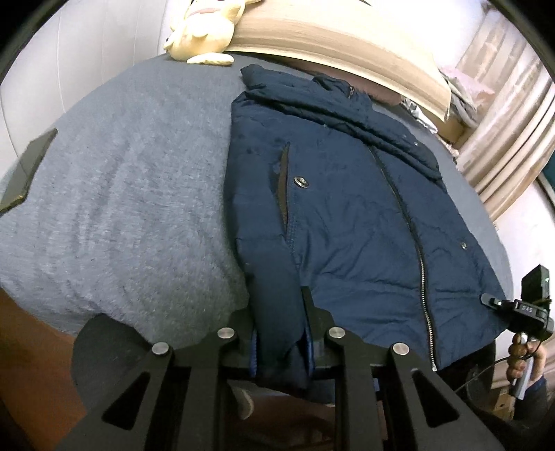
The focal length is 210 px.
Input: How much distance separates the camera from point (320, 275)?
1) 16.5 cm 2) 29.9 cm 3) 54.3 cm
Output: 1
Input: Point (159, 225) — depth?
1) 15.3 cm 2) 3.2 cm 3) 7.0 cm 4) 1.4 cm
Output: 1
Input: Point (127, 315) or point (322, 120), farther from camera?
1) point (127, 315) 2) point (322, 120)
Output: 2
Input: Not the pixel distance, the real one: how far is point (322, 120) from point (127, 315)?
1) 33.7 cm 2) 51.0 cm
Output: 1
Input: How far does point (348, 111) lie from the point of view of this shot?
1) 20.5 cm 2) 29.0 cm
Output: 2
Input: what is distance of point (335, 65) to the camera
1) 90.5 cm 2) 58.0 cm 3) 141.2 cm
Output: 2
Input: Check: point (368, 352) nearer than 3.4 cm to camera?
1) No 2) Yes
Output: 1
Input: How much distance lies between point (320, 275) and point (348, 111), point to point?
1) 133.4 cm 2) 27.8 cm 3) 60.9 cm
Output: 2
